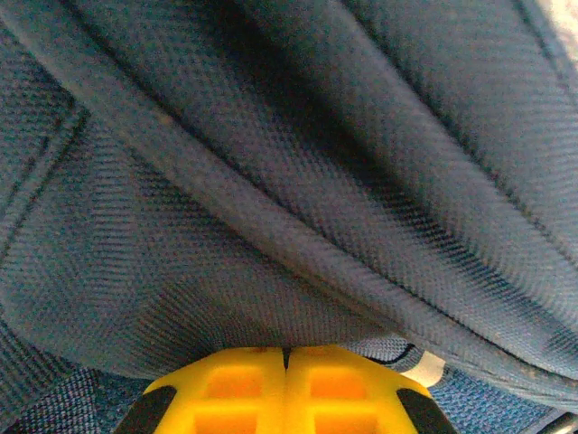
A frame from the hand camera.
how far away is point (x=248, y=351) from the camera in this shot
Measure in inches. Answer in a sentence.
The range from the camera to point (x=248, y=351) is 3.0 inches.
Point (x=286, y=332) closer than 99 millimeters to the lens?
Yes
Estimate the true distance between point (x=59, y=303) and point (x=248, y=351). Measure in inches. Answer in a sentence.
The distance of point (x=59, y=303) from point (x=248, y=351) is about 1.5 inches.
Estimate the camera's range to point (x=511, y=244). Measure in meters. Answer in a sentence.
The estimated depth of point (x=511, y=244) from the camera is 0.062 meters.
